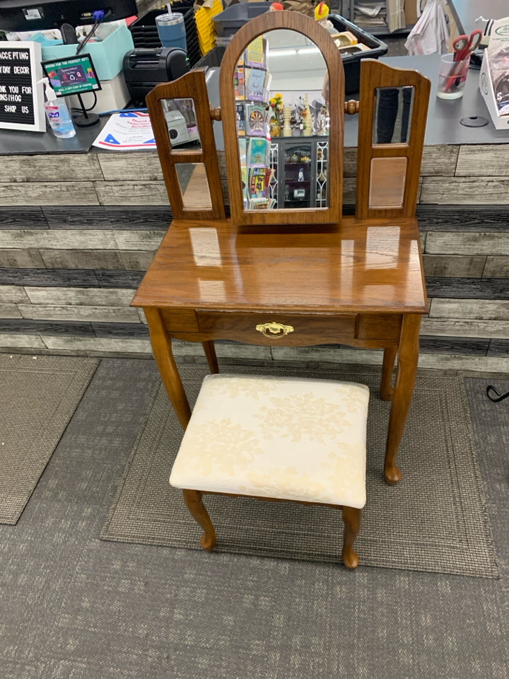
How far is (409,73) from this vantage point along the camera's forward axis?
1.14 metres

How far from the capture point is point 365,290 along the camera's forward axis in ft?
3.80

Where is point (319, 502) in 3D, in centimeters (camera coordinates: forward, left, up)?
(118, -15, -39)

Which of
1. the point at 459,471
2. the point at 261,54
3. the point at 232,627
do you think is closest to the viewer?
the point at 261,54

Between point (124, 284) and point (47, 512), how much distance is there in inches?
33.8

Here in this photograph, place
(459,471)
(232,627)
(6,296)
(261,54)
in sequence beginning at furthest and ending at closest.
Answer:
(6,296) → (459,471) → (232,627) → (261,54)

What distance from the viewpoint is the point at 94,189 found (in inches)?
64.9

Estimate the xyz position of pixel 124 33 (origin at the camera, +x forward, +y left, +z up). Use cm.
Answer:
(168, 44, 103)

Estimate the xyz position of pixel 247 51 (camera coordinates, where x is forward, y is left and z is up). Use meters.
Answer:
(1.14, 0.02, 0.66)

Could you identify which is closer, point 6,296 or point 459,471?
point 459,471

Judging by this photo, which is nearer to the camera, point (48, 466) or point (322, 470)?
point (322, 470)

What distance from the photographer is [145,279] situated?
1.27 metres

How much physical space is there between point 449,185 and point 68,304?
1.50 m

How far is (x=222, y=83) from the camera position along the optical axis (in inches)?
46.0

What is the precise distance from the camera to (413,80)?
1146 mm

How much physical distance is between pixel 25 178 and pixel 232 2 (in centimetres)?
186

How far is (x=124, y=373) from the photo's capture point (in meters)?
2.14

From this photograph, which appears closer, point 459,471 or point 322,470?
point 322,470

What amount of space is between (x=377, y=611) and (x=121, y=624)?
726 mm

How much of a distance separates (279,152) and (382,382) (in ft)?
3.09

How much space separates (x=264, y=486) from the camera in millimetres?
1190

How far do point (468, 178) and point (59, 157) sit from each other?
1.24 metres

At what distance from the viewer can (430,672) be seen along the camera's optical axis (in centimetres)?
127
